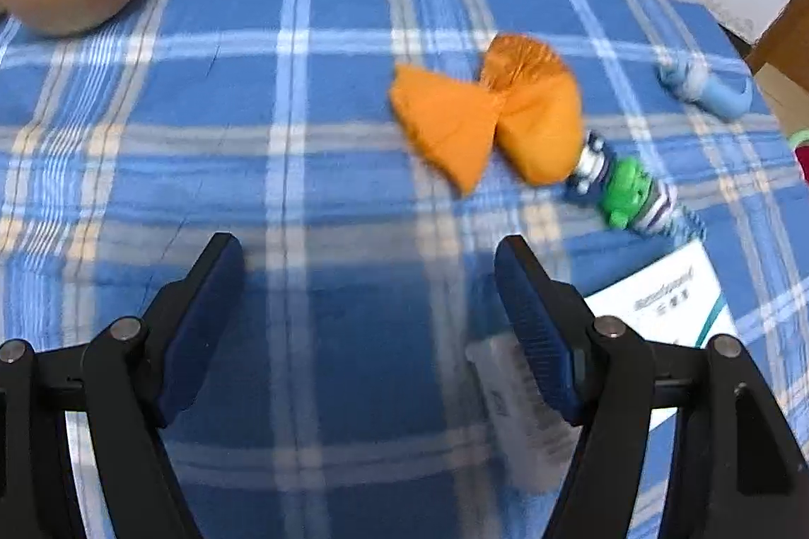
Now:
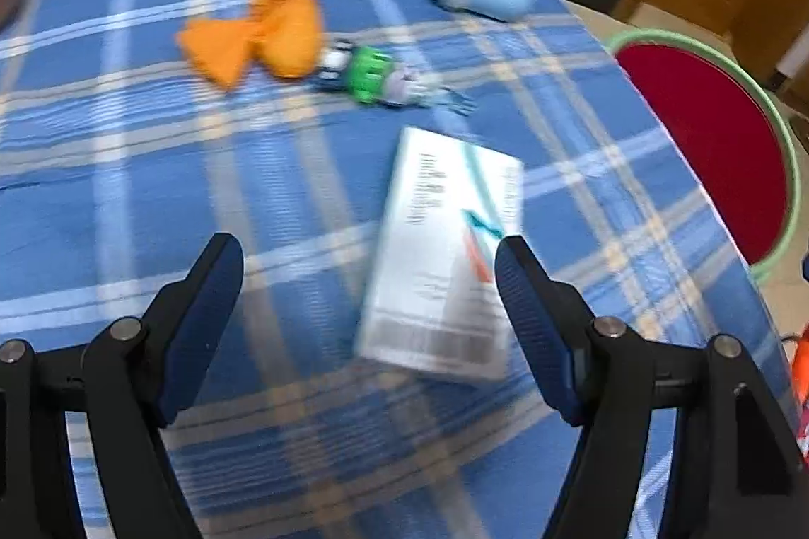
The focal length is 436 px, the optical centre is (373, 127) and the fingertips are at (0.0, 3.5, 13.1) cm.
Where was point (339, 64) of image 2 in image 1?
[592, 170]
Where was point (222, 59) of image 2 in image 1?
[456, 143]
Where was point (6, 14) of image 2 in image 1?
out of view
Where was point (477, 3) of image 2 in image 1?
[708, 96]
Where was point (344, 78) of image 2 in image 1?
[598, 192]
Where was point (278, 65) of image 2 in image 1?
[532, 165]
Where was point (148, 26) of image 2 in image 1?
[333, 59]
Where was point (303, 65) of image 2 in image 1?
[561, 172]
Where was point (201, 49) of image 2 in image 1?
[426, 121]
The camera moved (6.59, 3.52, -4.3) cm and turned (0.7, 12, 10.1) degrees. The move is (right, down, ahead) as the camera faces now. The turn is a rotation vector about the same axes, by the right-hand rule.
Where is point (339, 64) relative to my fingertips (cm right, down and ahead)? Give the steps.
In image 1: (592, 170)
Lens distortion: too large to triangulate
Estimated depth ≈ 19.6 cm
Right of the camera = (x − centre x) × depth ÷ focal length = (339 − 373) × 19.6 ÷ 436 = -1.5 cm
Down from the camera = (y − centre y) × depth ÷ focal length = (64 − 127) × 19.6 ÷ 436 = -2.8 cm
From the fingertips = (right, down, depth) − fingertips = (-1.5, -2.8, 19.6) − (0.0, 3.5, 13.1) = (-1.5, -6.3, 6.5) cm
Would closing now pinch that exact spot? no
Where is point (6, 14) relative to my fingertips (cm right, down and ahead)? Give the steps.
In image 1: out of view, so can't triangulate
Estimated depth ≈ 17.9 cm
Right of the camera ≈ -21.3 cm
Down from the camera ≈ -6.5 cm
From the fingertips = (right, down, depth) − fingertips = (-21.3, -6.5, 17.9) − (0.0, 3.5, 13.1) = (-21.3, -10.0, 4.8) cm
Would closing now pinch that exact spot? no
